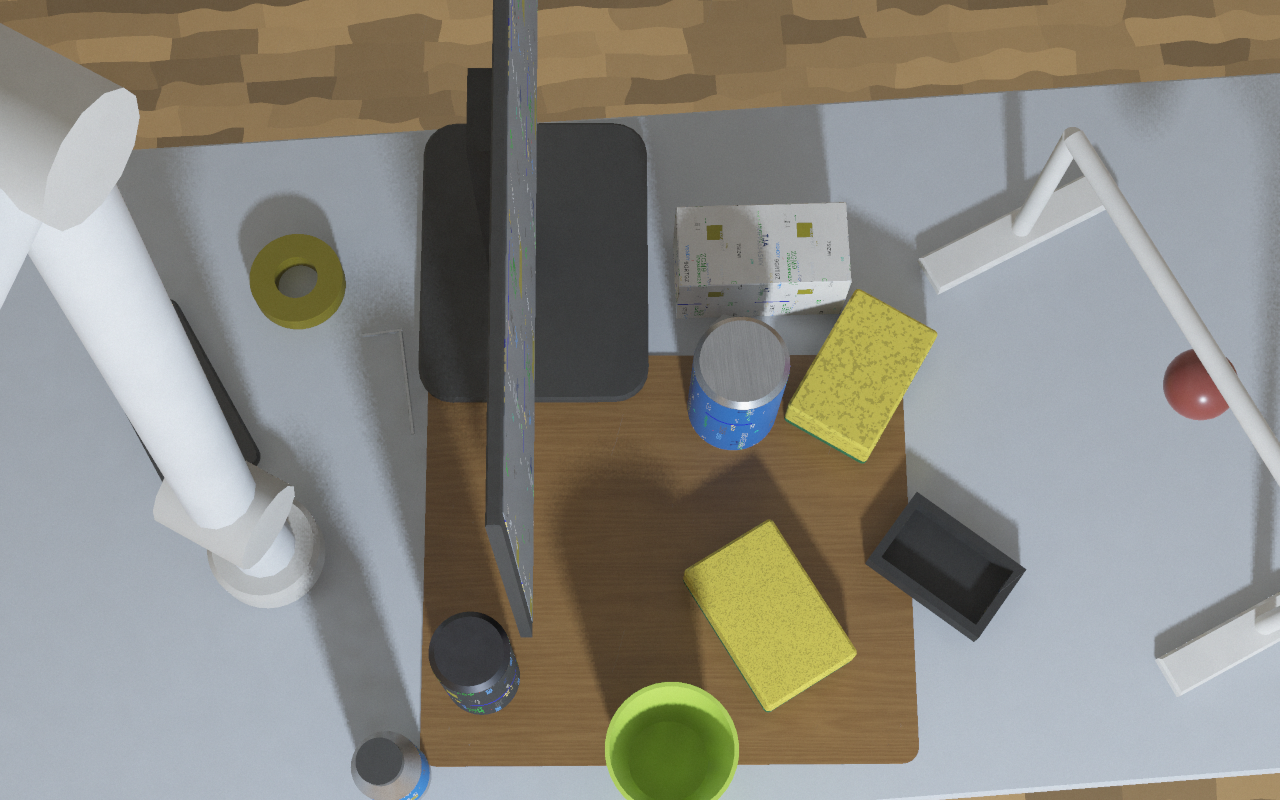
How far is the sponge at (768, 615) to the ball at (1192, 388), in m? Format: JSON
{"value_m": 0.33}
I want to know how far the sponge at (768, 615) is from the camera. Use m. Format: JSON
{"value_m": 1.35}
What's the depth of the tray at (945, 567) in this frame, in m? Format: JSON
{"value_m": 1.39}
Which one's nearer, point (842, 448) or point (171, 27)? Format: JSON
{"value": "point (842, 448)"}
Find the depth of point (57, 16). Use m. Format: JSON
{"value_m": 2.45}
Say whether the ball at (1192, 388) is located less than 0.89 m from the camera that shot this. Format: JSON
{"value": false}
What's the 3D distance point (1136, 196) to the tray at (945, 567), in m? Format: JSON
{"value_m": 0.33}
